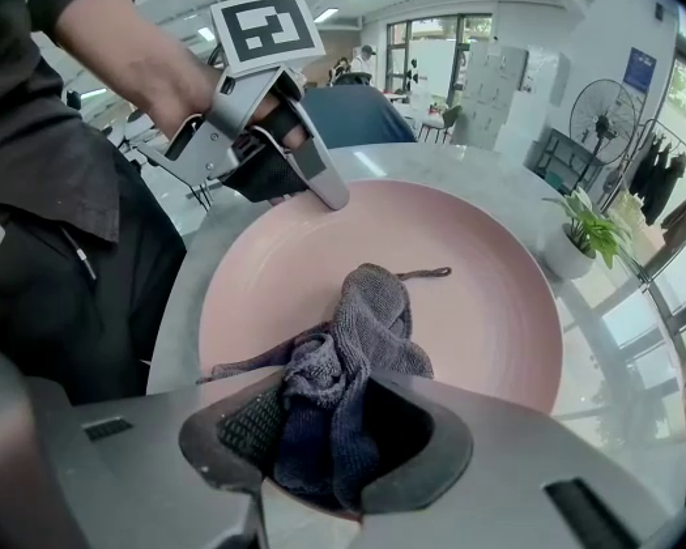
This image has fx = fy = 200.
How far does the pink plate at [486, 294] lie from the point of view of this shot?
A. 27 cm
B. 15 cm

B. 15 cm

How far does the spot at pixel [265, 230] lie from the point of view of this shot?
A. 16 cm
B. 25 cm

A. 16 cm

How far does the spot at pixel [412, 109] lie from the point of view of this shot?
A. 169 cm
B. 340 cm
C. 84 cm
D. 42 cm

B. 340 cm

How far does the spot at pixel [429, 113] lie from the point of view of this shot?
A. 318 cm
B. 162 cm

A. 318 cm

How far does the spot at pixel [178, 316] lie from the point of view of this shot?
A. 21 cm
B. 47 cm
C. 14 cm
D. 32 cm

C. 14 cm

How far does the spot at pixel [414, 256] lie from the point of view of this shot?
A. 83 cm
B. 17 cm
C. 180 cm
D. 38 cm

B. 17 cm

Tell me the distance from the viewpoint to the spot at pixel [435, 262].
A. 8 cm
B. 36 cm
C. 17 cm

C. 17 cm

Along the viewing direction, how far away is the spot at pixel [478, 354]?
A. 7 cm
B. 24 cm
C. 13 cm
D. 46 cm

C. 13 cm

